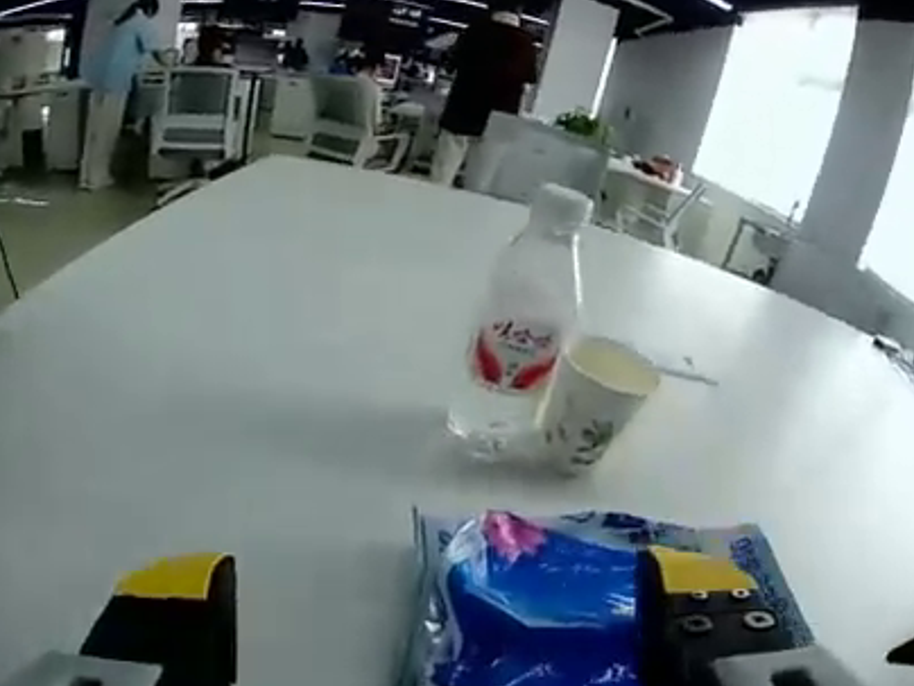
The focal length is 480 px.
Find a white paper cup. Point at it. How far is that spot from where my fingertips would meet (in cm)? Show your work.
Where the fingertips would meet: pixel (428, 532), depth ~ 12.4 cm
White paper cup: pixel (573, 426), depth ~ 29.3 cm
Forward = object depth - fingertip depth = 29.3 - 12.4 = 16.9 cm
Right of the fingertips ~ 8.9 cm
Down from the fingertips ~ -0.1 cm
Straight-line distance = sqrt(forward**2 + right**2 + down**2) = sqrt(16.9**2 + 8.9**2 + (-0.1)**2) = 19.1 cm
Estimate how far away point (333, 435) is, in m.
0.300
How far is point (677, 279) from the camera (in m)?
0.830
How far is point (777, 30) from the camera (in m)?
2.592
